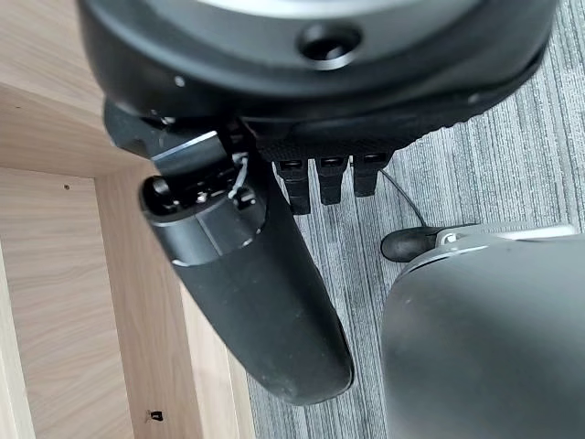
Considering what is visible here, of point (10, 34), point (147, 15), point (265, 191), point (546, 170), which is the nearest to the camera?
point (147, 15)

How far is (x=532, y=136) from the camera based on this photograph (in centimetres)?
52.2

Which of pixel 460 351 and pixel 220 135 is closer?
pixel 220 135

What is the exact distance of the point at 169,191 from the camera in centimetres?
6.4

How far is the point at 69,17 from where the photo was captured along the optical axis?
0.919 ft

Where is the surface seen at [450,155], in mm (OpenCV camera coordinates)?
(322, -145, 560)

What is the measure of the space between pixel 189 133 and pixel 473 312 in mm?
120

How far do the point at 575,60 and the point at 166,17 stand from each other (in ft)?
2.512

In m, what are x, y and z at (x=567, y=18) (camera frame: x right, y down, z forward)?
(0.519, -0.391, 0.501)

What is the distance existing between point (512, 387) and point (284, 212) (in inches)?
3.59

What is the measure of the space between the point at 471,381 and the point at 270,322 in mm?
79

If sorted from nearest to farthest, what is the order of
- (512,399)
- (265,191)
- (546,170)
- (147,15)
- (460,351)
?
(147,15)
(265,191)
(512,399)
(460,351)
(546,170)

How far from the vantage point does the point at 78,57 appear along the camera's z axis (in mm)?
322

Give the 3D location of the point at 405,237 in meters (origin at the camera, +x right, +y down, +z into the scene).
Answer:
(0.231, 0.020, 0.558)

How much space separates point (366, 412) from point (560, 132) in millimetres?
688

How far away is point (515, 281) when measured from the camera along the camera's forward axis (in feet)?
0.361

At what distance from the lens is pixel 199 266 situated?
0.061 metres

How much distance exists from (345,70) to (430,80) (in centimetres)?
1.4

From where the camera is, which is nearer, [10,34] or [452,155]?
[10,34]

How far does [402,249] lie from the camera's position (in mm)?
557

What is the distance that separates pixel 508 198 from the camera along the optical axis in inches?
20.98

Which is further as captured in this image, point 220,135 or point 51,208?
point 51,208

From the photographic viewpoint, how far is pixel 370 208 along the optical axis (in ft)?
1.989
